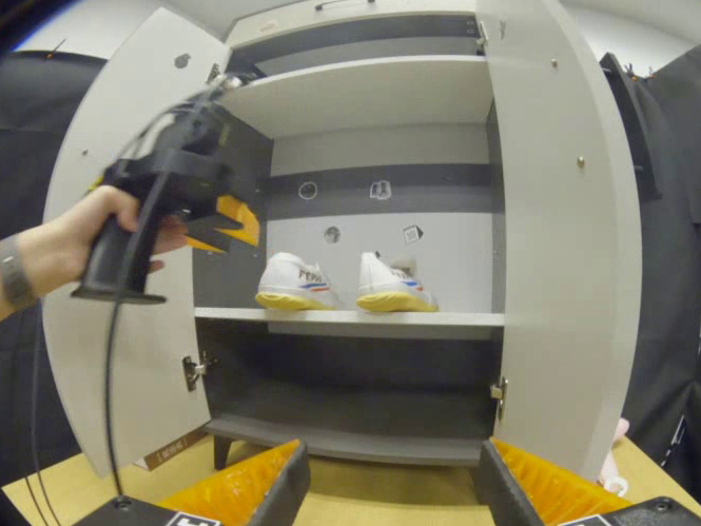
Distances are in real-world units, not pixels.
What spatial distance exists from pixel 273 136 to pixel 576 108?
74.1 cm

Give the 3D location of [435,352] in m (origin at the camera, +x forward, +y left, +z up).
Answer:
(0.617, -0.165, -0.196)

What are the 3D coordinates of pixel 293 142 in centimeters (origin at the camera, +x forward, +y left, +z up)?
(78.1, 14.6, 34.1)

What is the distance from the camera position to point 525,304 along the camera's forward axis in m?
0.279

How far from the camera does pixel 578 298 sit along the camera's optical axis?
15.9 centimetres

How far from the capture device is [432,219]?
2.203 feet

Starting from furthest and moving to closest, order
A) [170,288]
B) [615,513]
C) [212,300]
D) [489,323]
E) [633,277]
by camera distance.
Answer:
1. [212,300]
2. [170,288]
3. [489,323]
4. [633,277]
5. [615,513]

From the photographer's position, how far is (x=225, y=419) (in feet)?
1.566

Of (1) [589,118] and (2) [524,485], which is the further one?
(1) [589,118]

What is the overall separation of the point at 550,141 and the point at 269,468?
0.913ft

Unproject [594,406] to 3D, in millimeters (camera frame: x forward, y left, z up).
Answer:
(119, -120, -76)

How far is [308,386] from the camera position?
2.085ft

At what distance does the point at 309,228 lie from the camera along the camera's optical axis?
751mm

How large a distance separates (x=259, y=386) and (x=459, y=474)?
437mm

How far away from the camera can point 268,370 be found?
697 millimetres

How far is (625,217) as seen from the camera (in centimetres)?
11.4

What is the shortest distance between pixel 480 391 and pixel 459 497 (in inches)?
9.34

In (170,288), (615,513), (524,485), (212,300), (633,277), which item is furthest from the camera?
(212,300)

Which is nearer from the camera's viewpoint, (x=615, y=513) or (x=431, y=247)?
(x=615, y=513)

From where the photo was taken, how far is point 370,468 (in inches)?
19.24

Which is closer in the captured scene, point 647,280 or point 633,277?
point 633,277

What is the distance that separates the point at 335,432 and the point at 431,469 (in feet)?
0.680

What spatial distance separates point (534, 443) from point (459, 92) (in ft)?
2.045
